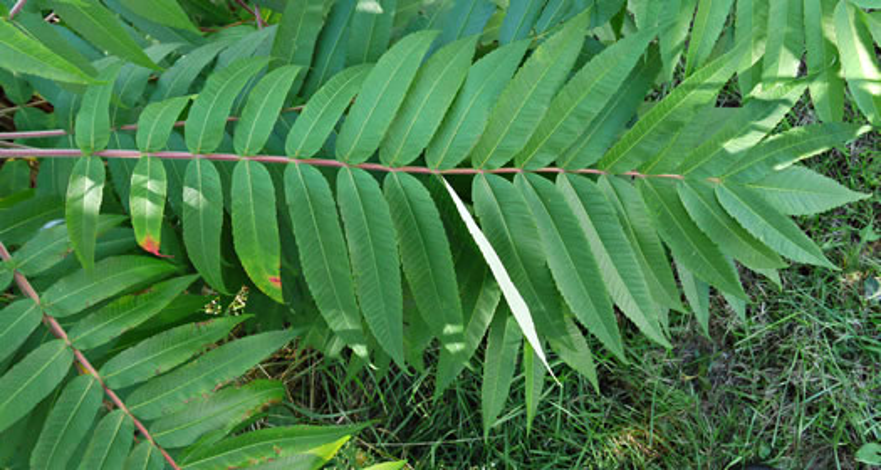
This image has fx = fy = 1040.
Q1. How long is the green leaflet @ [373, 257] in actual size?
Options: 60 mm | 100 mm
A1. 100 mm

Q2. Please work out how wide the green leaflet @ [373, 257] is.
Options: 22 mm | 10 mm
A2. 22 mm

